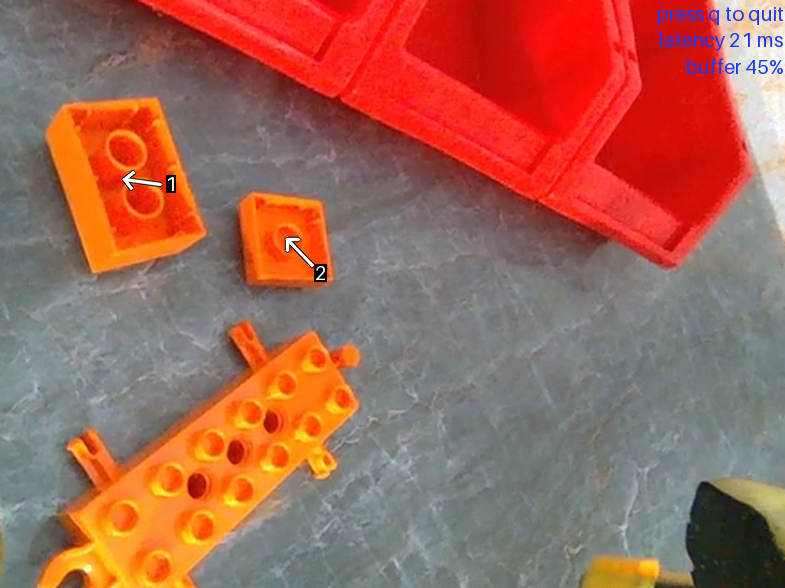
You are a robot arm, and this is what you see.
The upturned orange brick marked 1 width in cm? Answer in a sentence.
A grasp on the upturned orange brick marked 1 requires a jaw opening of about 3.7 centimeters.

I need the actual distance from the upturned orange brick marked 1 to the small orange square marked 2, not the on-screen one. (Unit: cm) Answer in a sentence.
A string stretched from the upturned orange brick marked 1 to the small orange square marked 2 would measure 6.7 centimeters.

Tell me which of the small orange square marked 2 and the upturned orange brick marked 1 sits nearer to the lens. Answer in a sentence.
For the small orange square marked 2 versus the upturned orange brick marked 1, closer to the camera is the upturned orange brick.

